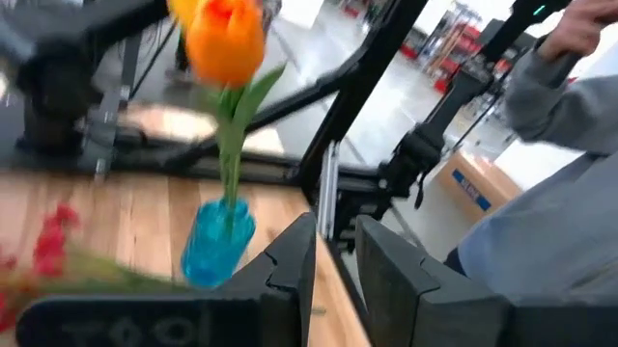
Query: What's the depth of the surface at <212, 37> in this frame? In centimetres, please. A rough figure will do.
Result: I'd estimate 13 cm.
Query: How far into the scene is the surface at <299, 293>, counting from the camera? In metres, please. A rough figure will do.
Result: That's 0.07 m.
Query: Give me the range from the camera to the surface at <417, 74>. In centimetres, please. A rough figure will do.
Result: It's about 538 cm away.
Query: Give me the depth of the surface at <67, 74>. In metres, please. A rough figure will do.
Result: It's 0.31 m away.
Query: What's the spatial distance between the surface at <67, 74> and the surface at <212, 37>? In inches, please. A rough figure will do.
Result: It comes to 11 in.
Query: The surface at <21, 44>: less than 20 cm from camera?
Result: no
